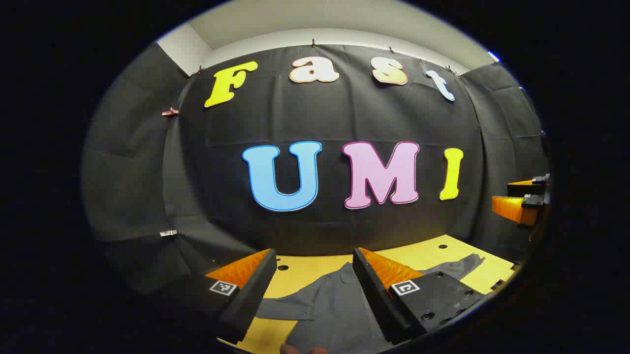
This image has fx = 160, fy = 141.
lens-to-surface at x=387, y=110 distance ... 60.0 cm.
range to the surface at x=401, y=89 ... 57.1 cm.
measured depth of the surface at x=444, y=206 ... 63.1 cm.
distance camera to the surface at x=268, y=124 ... 62.5 cm.
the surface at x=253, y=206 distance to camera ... 67.1 cm.
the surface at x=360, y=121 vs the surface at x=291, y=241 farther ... The surface at x=291, y=241.
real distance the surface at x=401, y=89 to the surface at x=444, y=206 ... 73.5 cm.
